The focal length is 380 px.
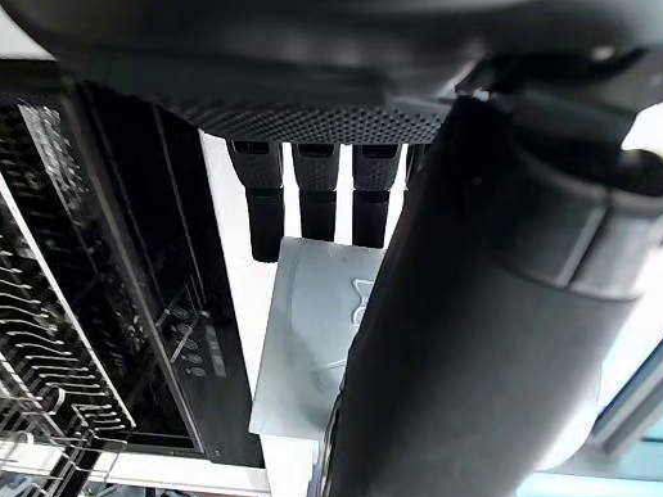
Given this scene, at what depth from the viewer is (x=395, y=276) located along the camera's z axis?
62 millimetres

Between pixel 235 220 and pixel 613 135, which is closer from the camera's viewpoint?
pixel 613 135

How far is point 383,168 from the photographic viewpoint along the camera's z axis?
12.4 cm

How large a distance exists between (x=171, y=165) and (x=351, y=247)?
24.6 centimetres

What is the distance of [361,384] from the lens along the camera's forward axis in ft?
0.229

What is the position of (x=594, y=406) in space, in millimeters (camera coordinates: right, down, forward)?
(46, 27, 65)

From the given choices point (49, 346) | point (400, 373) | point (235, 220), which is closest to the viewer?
point (400, 373)

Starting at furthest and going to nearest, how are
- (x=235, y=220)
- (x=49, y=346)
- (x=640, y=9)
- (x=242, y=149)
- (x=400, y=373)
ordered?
1. (x=49, y=346)
2. (x=235, y=220)
3. (x=242, y=149)
4. (x=400, y=373)
5. (x=640, y=9)

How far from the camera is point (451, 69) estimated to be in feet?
0.166

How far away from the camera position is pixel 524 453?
0.201ft

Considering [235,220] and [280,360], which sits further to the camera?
[235,220]

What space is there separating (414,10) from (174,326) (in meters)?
0.448

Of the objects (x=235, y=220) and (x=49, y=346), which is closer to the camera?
(x=235, y=220)

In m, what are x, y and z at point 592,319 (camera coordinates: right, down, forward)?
(0.035, 0.010, 0.050)

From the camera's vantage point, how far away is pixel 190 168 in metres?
0.317

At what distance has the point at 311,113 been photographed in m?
0.078

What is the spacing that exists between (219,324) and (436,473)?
38.2 cm

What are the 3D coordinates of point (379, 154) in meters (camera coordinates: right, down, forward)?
(0.015, -0.029, 0.118)

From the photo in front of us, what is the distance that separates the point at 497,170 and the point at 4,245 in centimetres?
51.3

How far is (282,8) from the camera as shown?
46 millimetres

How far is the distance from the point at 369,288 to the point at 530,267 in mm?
74

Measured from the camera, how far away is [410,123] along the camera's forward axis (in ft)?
0.262
